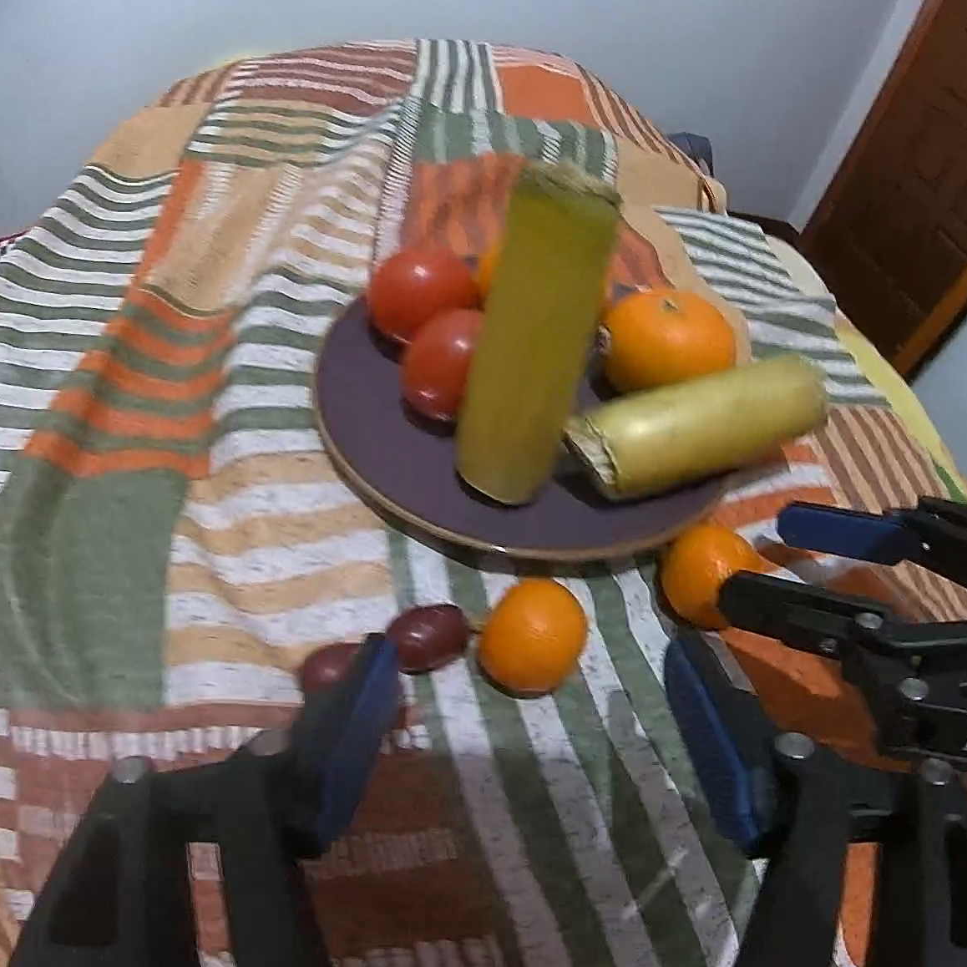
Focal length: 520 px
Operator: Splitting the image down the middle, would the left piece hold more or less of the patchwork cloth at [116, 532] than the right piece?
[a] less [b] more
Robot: [b]
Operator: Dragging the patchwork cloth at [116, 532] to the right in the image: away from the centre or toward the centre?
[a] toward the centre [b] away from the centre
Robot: [a]
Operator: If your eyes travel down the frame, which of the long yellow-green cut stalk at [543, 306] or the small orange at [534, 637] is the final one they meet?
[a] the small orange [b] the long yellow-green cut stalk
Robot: [a]
